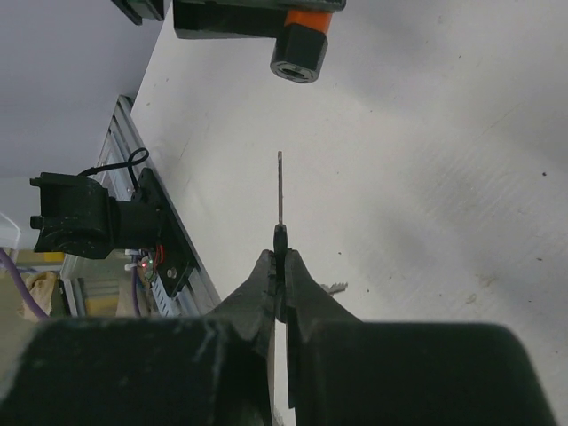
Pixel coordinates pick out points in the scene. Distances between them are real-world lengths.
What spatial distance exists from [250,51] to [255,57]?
0.039ft

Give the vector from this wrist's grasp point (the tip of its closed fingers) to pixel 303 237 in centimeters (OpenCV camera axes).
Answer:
(1.6, 0.0, 13.6)

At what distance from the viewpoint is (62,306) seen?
726 mm

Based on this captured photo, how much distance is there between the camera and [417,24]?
22.7 centimetres

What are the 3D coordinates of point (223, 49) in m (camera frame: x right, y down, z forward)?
(-0.071, -0.190, 0.392)

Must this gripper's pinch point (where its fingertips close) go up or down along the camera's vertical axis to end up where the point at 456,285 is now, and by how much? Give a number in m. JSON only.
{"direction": "down", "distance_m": 0.023}

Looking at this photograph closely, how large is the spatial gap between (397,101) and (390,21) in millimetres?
60

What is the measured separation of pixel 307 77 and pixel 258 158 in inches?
6.91

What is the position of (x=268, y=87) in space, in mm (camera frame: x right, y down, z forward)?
(-16, -123, 331)

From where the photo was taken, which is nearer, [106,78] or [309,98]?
[309,98]

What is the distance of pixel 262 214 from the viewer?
0.324 meters

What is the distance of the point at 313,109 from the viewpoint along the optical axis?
0.287 meters

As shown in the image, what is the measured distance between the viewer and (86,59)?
57.0 cm

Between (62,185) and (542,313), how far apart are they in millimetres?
427

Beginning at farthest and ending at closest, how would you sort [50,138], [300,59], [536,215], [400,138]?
[50,138] > [400,138] > [536,215] > [300,59]

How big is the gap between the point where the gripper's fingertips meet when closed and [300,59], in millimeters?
86

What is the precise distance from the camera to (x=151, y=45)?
0.603m

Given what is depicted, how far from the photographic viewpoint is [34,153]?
0.627 m

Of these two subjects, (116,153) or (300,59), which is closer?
(300,59)

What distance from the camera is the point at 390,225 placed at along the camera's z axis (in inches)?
9.11

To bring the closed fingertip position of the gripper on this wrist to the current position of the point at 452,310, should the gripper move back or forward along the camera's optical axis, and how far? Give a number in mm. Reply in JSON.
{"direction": "forward", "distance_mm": 50}

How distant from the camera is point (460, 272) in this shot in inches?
7.80

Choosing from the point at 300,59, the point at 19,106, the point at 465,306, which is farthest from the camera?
the point at 19,106

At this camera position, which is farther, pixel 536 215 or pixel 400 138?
pixel 400 138

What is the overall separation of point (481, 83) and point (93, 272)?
0.799 m

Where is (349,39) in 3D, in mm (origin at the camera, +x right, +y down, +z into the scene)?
(50, -137, 266)
